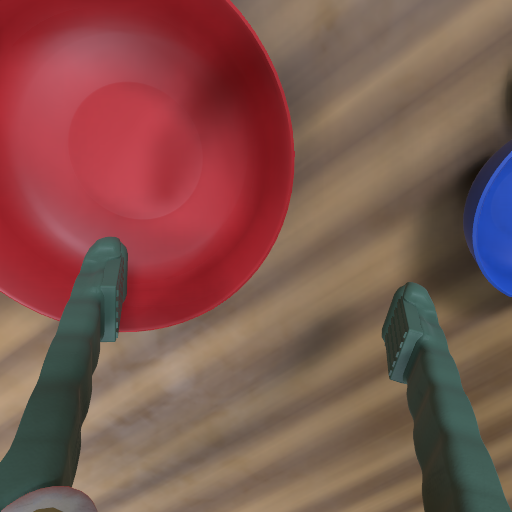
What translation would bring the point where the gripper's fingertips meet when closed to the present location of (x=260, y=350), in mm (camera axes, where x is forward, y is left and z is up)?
(73, -1, -49)

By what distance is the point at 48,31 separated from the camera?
16.3cm

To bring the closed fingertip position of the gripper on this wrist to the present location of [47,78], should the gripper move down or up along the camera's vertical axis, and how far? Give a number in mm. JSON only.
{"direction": "up", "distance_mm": 102}

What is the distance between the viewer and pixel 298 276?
23.0 cm

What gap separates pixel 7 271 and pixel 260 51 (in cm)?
15.3

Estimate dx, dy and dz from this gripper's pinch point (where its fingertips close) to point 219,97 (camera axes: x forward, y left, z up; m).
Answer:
(0.003, 0.020, 0.094)

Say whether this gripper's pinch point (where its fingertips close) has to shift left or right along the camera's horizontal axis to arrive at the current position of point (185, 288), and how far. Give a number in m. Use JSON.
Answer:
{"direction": "left", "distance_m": 0.039}

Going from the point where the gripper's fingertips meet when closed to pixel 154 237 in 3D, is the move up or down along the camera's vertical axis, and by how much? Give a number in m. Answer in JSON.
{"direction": "up", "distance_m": 0.027}

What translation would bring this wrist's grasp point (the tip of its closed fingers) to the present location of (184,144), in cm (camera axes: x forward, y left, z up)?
(1.8, 4.0, 7.6)

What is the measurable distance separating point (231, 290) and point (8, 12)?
149mm

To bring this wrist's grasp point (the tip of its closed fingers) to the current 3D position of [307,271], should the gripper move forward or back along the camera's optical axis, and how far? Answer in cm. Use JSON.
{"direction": "forward", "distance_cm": 5.3}

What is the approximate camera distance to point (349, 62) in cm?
18.8

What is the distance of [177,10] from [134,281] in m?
0.132

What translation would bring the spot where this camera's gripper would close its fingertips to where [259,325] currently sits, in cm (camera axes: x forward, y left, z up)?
(6.6, 0.0, -3.0)

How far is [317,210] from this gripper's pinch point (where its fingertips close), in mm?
68

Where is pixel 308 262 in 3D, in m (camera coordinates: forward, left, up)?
(0.227, -0.033, -0.004)

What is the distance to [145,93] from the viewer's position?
0.185m

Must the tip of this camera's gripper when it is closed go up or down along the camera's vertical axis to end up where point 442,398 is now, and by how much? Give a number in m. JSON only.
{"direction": "down", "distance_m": 0.026}

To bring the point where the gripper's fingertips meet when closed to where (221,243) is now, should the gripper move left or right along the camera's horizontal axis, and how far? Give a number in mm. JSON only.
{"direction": "left", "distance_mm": 21}

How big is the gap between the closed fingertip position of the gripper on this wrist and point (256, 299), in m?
0.061
